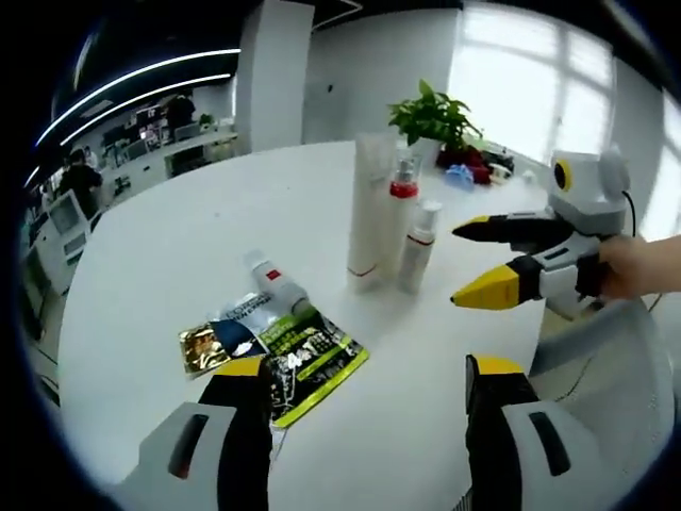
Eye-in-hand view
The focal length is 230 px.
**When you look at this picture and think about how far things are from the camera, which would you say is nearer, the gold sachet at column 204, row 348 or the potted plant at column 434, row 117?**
gold sachet

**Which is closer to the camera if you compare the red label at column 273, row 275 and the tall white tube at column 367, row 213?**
tall white tube

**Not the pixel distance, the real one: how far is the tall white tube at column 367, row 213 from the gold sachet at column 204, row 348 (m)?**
0.228

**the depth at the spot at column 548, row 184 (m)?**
1.436

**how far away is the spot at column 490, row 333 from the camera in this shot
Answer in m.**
0.247

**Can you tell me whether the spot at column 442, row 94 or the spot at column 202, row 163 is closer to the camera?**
spot at column 442, row 94

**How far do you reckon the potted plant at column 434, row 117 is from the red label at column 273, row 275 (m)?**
0.886

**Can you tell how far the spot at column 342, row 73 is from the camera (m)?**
2.222

